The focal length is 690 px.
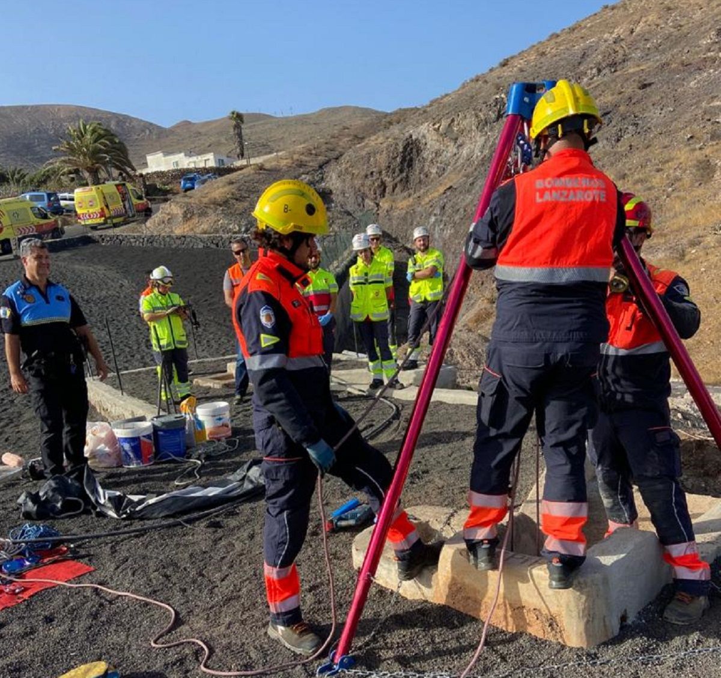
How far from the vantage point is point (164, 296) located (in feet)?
28.8

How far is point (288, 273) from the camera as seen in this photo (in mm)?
3326

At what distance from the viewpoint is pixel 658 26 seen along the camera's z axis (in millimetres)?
31188

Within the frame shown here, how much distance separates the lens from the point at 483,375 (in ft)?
10.6

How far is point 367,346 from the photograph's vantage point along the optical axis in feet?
31.6

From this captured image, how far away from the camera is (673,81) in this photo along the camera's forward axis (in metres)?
25.9

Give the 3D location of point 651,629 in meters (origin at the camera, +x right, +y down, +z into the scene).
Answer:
(1.33, 1.33, 3.18)

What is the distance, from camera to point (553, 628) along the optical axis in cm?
312

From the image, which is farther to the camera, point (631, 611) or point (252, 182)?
point (252, 182)

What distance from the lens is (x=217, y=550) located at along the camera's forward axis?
4691mm

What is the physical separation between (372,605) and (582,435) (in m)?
1.50

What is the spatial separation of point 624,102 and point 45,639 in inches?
1101

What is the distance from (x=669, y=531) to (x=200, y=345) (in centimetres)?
1285

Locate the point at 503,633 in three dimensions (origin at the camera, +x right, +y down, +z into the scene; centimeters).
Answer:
(68, 140, 329)

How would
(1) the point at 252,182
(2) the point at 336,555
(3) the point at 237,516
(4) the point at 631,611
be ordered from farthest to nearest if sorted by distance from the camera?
1. (1) the point at 252,182
2. (3) the point at 237,516
3. (2) the point at 336,555
4. (4) the point at 631,611

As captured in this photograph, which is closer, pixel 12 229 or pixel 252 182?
pixel 12 229

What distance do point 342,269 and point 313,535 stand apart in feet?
61.8

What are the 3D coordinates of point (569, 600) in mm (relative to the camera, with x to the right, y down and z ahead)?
(910, 1136, 3018)

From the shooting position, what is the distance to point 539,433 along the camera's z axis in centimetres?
335

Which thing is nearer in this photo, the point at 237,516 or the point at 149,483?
the point at 237,516

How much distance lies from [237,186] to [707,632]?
1538 inches

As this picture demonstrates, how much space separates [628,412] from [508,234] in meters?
1.19

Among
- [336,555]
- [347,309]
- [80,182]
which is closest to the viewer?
[336,555]
